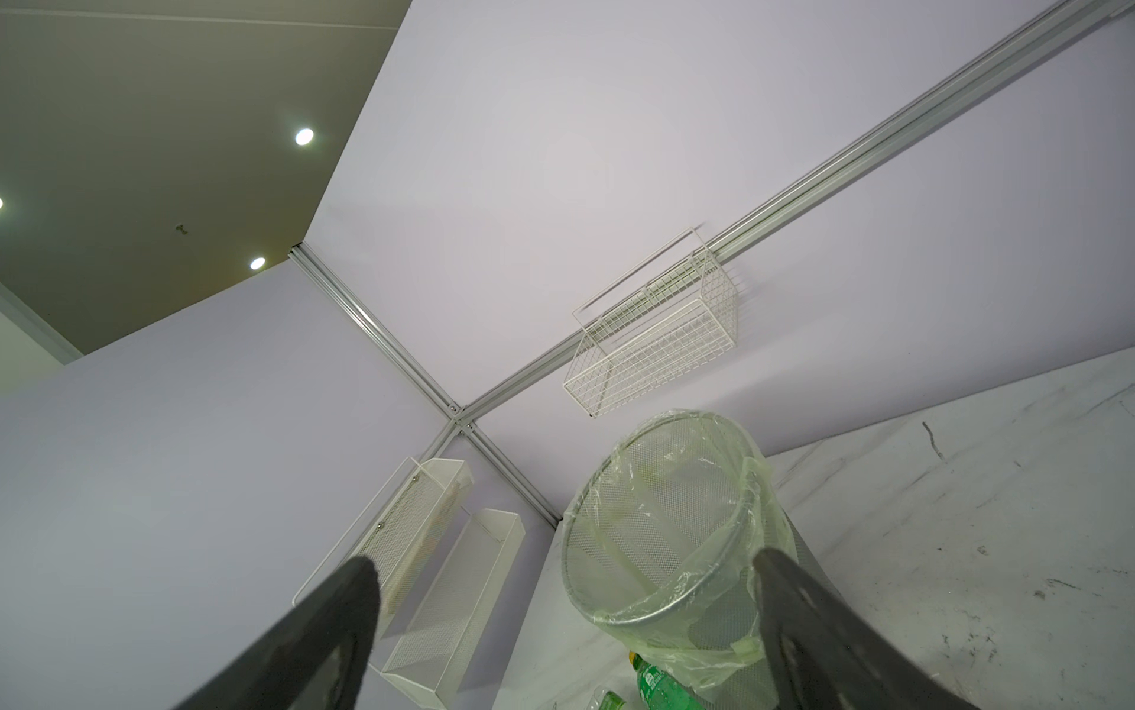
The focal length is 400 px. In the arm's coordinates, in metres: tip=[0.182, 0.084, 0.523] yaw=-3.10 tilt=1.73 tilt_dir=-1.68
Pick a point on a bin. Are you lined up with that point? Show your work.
Bin: pixel (725, 628)
Spot straight below the gripper: below the picture
Gap right in the picture ≈ -0.052 m
Gap up in the picture ≈ 0.203 m
Picture right, in the arm's axes = (cos(yaw), sin(yaw)) = (cos(-3.10), sin(-3.10)) = (-0.999, -0.042)
Picture up, in the arm's axes = (-sin(yaw), cos(yaw)) = (0.042, -0.999)
Move = gap right · picture right + gap up · picture up = -0.052 · (-0.999, -0.042) + 0.203 · (0.042, -0.999) = (0.060, -0.201) m
Goal = tip + move = (0.182, 0.084) + (0.060, -0.201) = (0.242, -0.117) m
Length of the move = √(0.060² + (-0.201)²) = 0.210 m
Lined up (within 0.02 m)? 0.210 ≥ 0.02, so no
